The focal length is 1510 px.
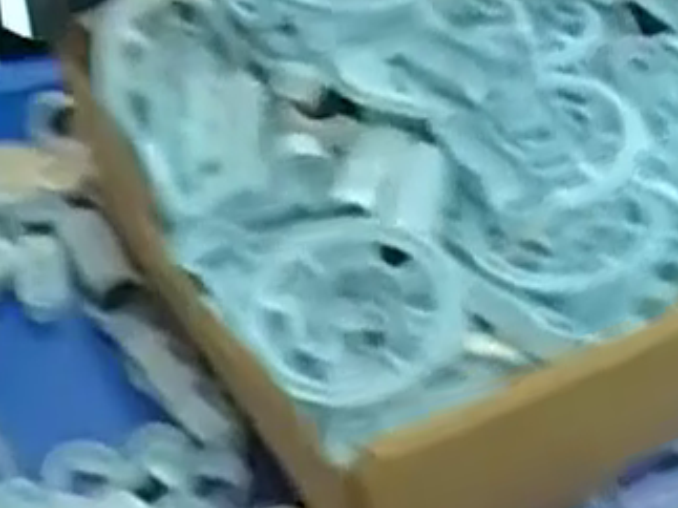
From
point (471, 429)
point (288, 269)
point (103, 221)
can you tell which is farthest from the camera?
point (103, 221)

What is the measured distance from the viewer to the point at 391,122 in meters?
0.433

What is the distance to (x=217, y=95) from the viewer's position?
44.0cm

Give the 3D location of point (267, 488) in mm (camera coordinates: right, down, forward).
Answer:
(-20, 66, 431)

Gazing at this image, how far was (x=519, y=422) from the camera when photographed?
363 millimetres

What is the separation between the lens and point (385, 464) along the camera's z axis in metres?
0.358

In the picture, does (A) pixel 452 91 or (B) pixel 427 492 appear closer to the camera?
(B) pixel 427 492

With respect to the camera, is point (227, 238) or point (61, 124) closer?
point (227, 238)

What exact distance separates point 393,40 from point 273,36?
0.037 metres

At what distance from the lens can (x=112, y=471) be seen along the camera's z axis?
1.425 feet

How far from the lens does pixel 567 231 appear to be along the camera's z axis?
0.414m

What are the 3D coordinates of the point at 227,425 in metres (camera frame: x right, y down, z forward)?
(-0.031, 0.048, 0.435)

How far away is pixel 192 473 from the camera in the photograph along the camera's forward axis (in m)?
0.439

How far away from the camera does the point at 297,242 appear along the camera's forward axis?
0.408 metres

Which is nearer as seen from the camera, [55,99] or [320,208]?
[320,208]

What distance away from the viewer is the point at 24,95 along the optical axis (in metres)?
0.516

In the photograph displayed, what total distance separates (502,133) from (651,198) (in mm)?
46

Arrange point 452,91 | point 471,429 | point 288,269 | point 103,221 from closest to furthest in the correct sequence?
1. point 471,429
2. point 288,269
3. point 452,91
4. point 103,221

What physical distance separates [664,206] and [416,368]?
0.303ft

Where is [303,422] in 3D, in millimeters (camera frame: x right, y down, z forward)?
(-9, 41, 375)

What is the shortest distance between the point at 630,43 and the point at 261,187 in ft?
0.445
